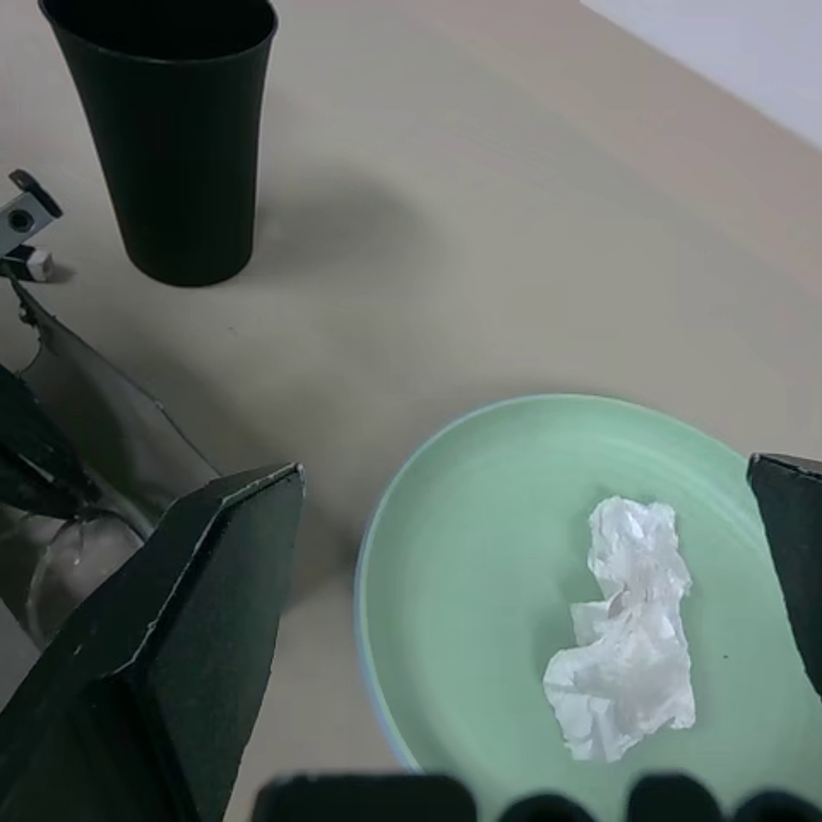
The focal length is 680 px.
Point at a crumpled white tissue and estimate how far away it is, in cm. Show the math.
Pixel: (629, 627)
Endpoints: (612, 497), (620, 757)
Size in pixels = sqrt((620 - 612)^2 + (757 - 497)^2) = 260 px
Actual size ≈ 9.3 cm
Depth = focal length * actual size / size in pixels = 680 * 9.3 / 260 = 24.3 cm
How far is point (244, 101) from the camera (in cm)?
25.3
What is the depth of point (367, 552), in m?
0.23
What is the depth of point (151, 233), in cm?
29.1
